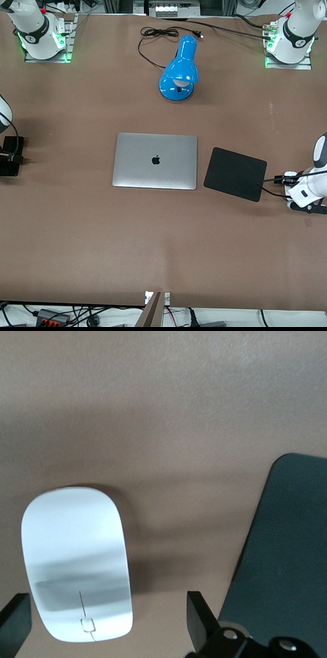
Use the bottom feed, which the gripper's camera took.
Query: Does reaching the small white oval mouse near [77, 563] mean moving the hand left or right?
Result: left
